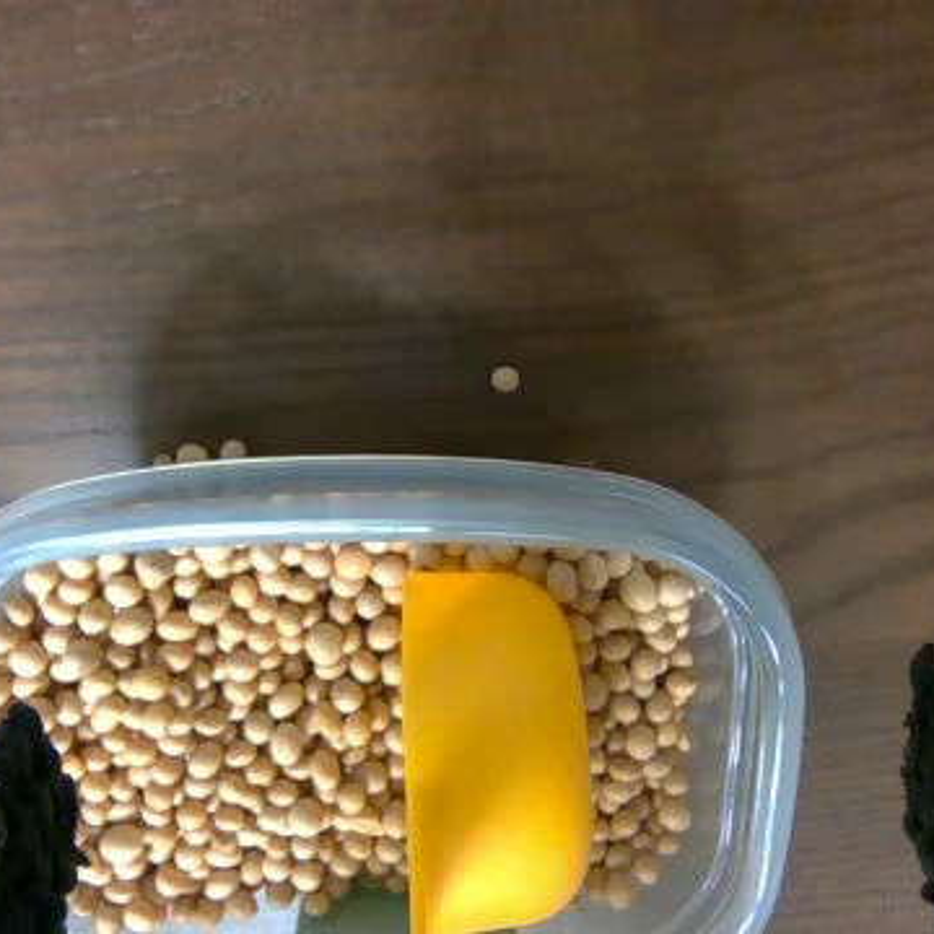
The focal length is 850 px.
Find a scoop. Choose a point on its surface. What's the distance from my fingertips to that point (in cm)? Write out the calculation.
Where the fingertips would meet: at (455, 771), depth ~ 9.5 cm
Scoop: at (491, 670), depth ~ 14.6 cm
Ahead = object depth - fingertip depth = 14.6 - 9.5 = 5.1 cm
Right of the fingertips ~ 0.6 cm
Down from the fingertips ~ 0.1 cm
Total distance = sqrt(ahead**2 + right**2 + down**2) = sqrt(5.1**2 + 0.6**2 + 0.1**2) = 5.1 cm
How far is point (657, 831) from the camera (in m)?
0.18
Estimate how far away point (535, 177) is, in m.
0.19
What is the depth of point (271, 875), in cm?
18.0
